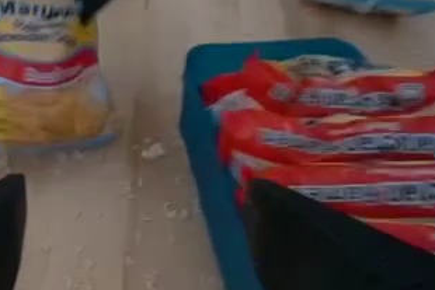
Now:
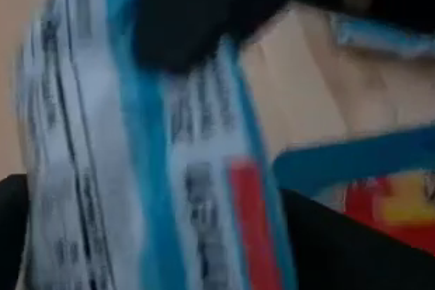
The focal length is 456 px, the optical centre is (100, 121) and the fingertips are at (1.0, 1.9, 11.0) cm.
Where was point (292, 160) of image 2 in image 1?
[207, 51]
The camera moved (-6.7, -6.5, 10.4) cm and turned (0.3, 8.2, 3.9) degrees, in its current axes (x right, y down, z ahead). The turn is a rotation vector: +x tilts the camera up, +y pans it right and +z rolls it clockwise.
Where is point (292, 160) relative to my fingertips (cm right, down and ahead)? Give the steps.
Same point in image 1: (207, 51)
Lens distortion: small
Without the rotation = (207, 51) rotated by (-0.3, -8.2, -3.9) degrees = (135, 50)
Parallax in x = 135 − 292 = -157 px
Pixels from centre = 135 − 100 = 35 px
Depth = (focal length × move right − pixels from centre × move ahead) ÷ parallax = (456 × (-6.7) − 35 × 10.4) ÷ (-157) = (-3055.2 − 364) ÷ (-157) = -3419.2 ÷ (-157) = 21.8 cm
Right of the camera = (x − centre x) × depth ÷ focal length = (292 − 100) × 21.8 ÷ 456 = 9.2 cm
Down from the camera = (y − centre y) × depth ÷ focal length = (160 − 121) × 21.8 ÷ 456 = 1.9 cm
Offset = (right, down, depth) − fingertips = (9.2, 1.9, 21.8) − (1.0, 1.9, 11.0) = (8.2, 0.0, 10.8) cm
Would the fingertips close on that exact spot? no
